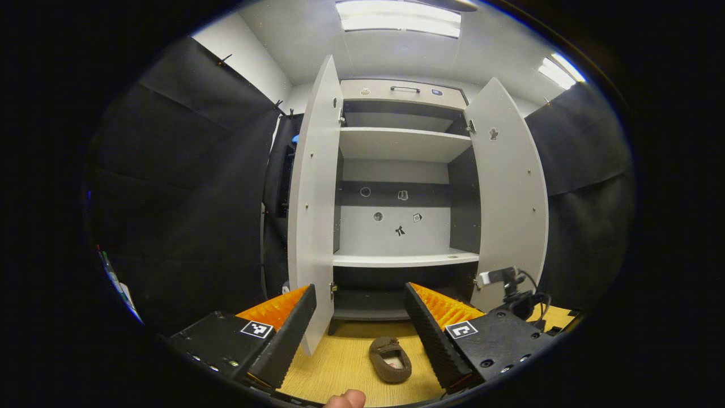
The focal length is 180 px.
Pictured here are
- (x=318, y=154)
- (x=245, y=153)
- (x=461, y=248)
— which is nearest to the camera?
(x=318, y=154)

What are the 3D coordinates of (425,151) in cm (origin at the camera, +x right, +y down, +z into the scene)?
(25.7, -25.2, 65.9)

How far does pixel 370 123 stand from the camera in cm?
74.1

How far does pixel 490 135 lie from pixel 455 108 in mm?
242

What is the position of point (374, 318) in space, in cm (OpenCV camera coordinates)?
(3.8, 37.3, 43.9)

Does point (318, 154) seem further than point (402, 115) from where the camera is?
No

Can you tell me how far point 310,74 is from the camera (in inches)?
69.31

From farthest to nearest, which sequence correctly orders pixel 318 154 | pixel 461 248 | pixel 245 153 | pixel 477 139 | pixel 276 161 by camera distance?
pixel 276 161 → pixel 245 153 → pixel 461 248 → pixel 477 139 → pixel 318 154

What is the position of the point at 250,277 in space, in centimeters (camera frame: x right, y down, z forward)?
(-62.3, 45.3, 81.0)

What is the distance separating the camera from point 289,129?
1.145 metres

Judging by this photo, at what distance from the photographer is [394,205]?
0.768 m

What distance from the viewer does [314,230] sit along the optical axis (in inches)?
12.80

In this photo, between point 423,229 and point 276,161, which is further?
point 276,161

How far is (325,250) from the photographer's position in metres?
0.403

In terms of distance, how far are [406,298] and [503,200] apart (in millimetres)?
422

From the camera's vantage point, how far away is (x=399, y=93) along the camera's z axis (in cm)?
55.7

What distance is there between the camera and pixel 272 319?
0.267 ft

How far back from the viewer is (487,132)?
1.333ft

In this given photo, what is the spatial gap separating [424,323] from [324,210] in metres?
0.340

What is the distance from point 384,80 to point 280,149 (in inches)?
32.85

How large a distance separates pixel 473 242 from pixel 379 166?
52.1 centimetres

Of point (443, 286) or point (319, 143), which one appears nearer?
point (319, 143)

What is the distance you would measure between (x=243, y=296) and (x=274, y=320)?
1004mm
